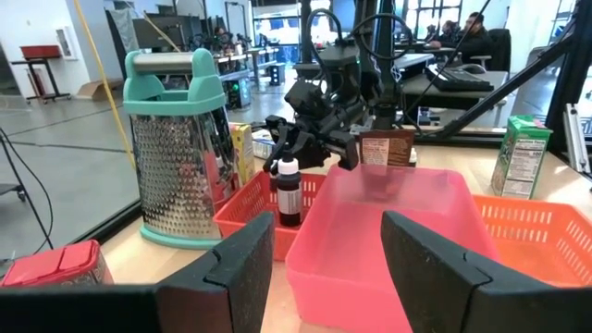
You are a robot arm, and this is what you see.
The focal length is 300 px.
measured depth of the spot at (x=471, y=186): 20.7 inches
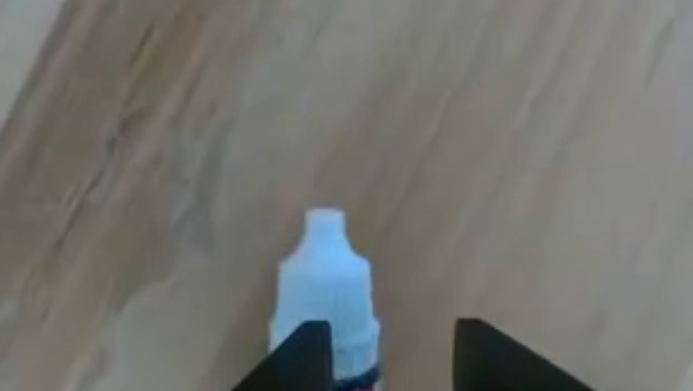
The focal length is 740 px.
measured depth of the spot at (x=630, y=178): 5.7 inches
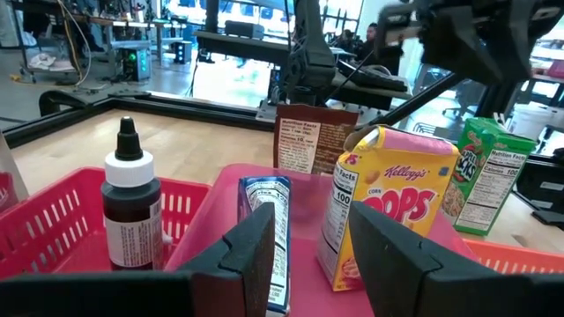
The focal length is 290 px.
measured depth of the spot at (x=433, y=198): 8.0 inches
